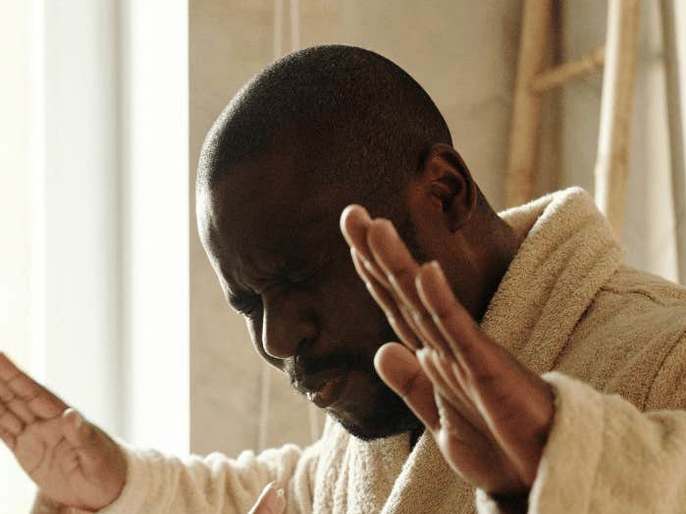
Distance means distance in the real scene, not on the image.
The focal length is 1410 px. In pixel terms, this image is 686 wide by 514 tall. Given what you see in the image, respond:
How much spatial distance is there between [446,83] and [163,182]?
0.39 m

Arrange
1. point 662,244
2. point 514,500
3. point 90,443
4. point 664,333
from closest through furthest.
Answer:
point 514,500 < point 664,333 < point 90,443 < point 662,244

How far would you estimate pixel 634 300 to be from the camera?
1057mm

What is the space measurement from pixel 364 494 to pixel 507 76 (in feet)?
2.81

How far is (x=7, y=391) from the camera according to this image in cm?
132

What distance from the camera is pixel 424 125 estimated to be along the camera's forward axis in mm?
1122

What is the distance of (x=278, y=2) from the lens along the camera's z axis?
1.78m

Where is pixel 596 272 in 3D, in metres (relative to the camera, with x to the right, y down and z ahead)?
(0.19, 0.01, 1.09)

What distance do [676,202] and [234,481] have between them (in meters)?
0.60

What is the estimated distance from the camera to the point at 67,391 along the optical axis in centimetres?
193

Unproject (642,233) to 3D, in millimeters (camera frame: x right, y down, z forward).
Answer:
(344, -25, 1700)

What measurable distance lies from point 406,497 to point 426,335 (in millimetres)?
422

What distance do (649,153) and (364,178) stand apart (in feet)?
2.33

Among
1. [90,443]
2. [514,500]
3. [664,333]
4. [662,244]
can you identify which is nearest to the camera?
[514,500]

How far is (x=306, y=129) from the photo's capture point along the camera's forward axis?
1.07 metres

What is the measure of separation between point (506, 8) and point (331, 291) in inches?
38.0

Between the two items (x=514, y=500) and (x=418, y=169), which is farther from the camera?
(x=418, y=169)

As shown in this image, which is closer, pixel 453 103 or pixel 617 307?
pixel 617 307

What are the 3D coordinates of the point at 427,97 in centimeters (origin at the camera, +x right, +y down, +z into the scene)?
(6, -12, 111)

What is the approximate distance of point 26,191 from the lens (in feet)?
6.45

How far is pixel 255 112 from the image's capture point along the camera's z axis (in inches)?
43.1

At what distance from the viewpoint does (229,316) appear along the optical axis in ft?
5.66

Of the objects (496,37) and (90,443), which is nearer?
(90,443)
